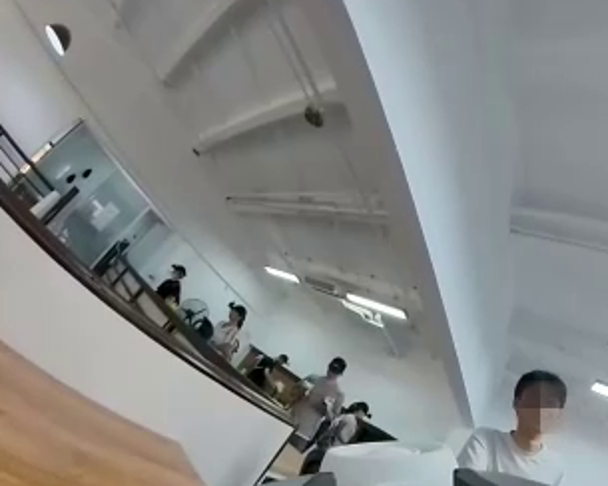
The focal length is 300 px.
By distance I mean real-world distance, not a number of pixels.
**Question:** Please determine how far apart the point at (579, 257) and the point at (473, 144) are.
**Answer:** 1.60 m

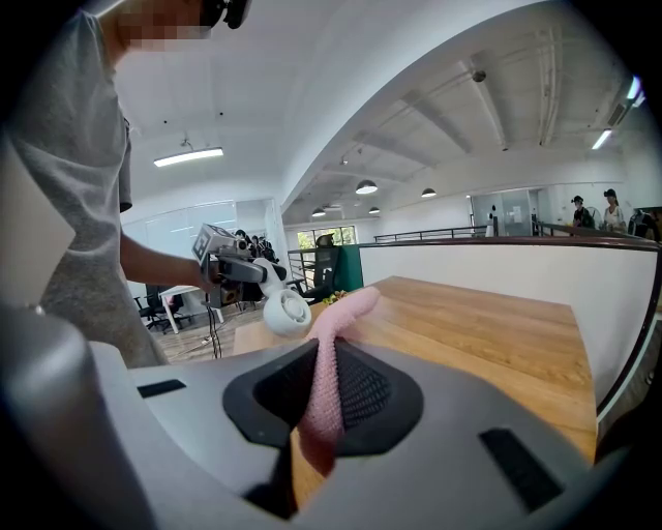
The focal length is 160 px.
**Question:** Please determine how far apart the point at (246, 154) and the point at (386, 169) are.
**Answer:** 4.40 m

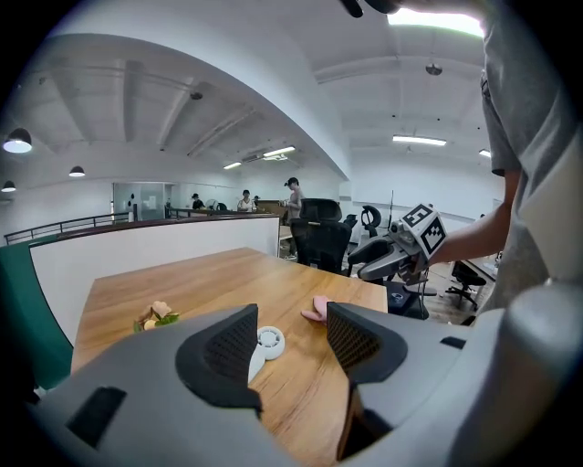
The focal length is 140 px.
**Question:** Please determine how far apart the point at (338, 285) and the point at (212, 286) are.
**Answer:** 0.55 m

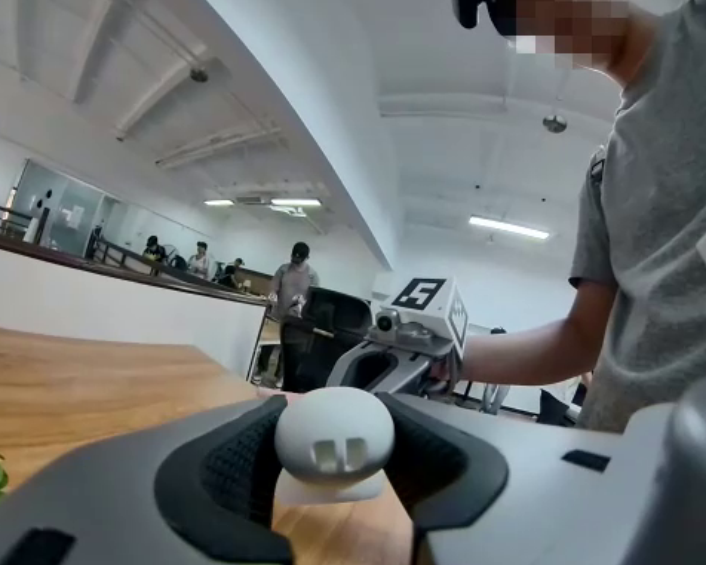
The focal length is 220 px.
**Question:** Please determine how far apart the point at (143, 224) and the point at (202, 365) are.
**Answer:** 6.02 m

